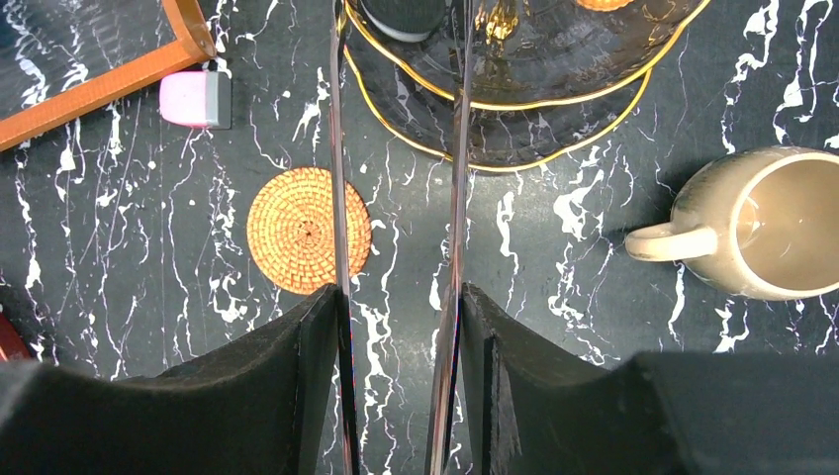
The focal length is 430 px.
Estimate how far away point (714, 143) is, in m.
0.34
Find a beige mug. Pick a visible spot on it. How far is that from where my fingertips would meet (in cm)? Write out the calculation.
Where the fingertips would meet: at (397, 292), depth ≈ 14.9 cm
Beige mug: at (750, 232), depth ≈ 32.4 cm
Ahead = object depth − fingertip depth = 32.4 − 14.9 = 17.5 cm
Right of the fingertips ≈ 26.0 cm
Down from the fingertips ≈ -2.5 cm
Total distance = √(ahead² + right² + down²) = √(17.5² + 26.0² + (-2.5)²) = 31.4 cm
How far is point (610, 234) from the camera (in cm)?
34.7
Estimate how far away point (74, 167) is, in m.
0.38
